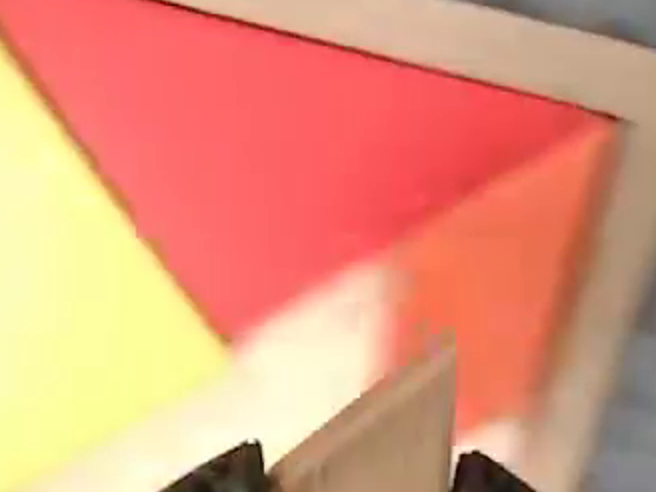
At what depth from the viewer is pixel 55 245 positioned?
0.493 ft

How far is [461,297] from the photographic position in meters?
0.151

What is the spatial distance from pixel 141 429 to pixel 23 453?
0.022 metres

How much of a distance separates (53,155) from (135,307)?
0.028 meters

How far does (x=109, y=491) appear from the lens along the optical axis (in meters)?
0.168

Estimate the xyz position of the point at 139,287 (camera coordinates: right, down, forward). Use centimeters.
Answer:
(-3.2, 0.7, 15.2)

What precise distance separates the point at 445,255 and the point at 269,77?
0.040m

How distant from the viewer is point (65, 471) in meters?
0.165

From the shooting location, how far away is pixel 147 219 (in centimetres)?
14.8

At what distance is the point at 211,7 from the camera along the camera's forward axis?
0.140m

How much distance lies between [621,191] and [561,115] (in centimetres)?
1.6

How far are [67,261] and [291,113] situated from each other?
0.147 feet

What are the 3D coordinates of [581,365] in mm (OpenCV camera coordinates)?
(43, 20, 153)

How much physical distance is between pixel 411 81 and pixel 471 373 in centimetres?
5.0

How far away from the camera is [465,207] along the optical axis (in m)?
0.146

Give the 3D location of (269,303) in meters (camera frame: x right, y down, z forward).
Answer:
(-0.010, 0.010, 0.152)

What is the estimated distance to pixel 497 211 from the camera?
0.480ft

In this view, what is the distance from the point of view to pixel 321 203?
0.147 metres
